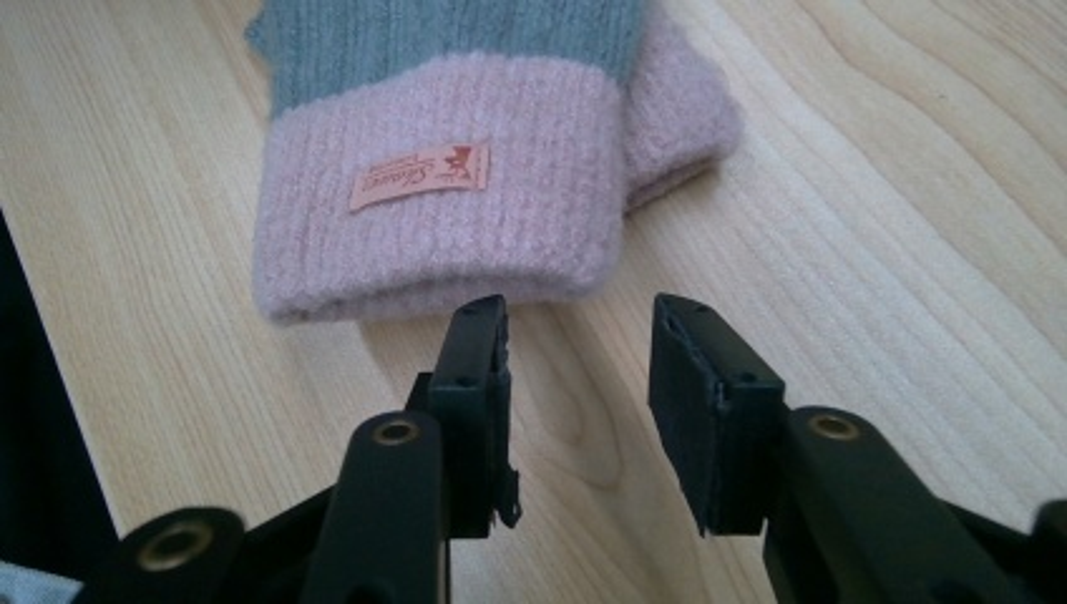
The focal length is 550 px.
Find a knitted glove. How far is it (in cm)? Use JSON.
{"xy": [408, 76], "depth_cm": 12.1}
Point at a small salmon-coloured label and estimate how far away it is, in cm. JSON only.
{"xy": [439, 169], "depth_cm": 10.9}
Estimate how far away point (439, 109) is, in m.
0.114
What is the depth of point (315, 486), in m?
0.136
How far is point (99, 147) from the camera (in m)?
0.167
